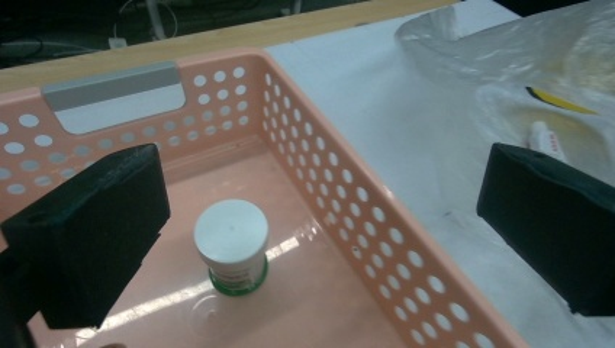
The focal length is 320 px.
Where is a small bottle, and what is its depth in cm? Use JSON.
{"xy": [543, 141], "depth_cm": 30.9}
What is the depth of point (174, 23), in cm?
148.6
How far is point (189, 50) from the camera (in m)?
0.409
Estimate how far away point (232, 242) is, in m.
0.169
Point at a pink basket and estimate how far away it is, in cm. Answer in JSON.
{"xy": [253, 148], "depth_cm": 28.2}
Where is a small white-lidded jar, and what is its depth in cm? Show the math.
Pixel: (231, 228)
Edge pixels: (197, 247), (266, 247)
Apparent span = 266 - 197 = 69 px
Real span: about 3.6 cm
Distance = focal length * real span / apparent span = 320 * 3.6 / 69 = 16.7 cm
